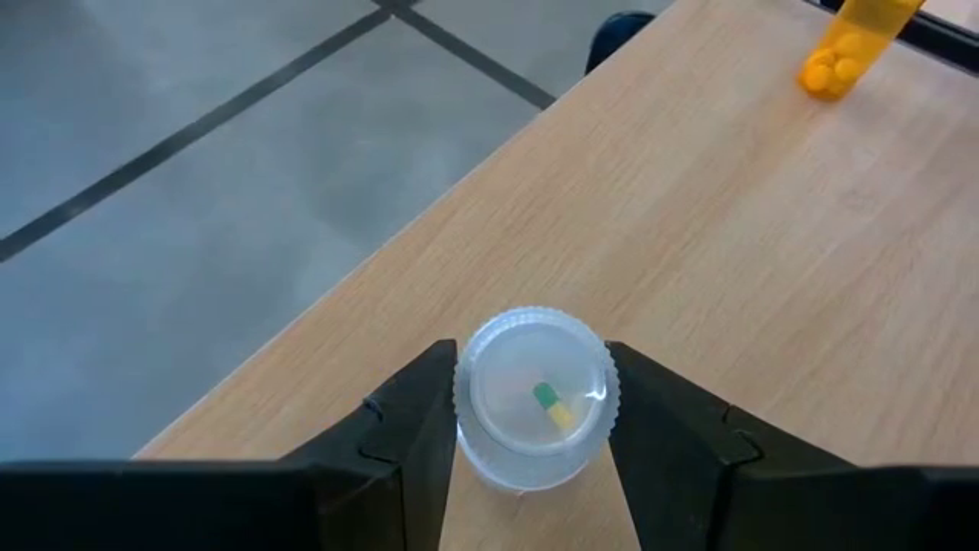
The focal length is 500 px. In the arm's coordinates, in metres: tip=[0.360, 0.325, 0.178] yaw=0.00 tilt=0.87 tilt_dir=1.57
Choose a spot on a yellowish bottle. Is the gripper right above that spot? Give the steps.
Yellowish bottle: pixel (854, 35)
Spot straight below the gripper: (538, 365)
Error right in the image: about 0.154 m
Error up in the image: about 0.169 m
Image right, in the arm's axes = (cos(yaw), sin(yaw)) = (cos(0.00), sin(0.00)) = (1.000, 0.000)
Image up, in the arm's axes = (-sin(yaw), cos(yaw)) = (0.000, 1.000)
Move = error right * image right + error up * image up = 0.154 * (1.000, 0.000) + 0.169 * (0.000, 1.000) = (0.154, 0.169) m
Goal = tip + move = (0.360, 0.325) + (0.154, 0.169) = (0.514, 0.494) m
Length of the move = sqrt(0.154^2 + 0.169^2) = 0.229 m
Lined up (within 0.02 m)? 0.229 >= 0.02, so no
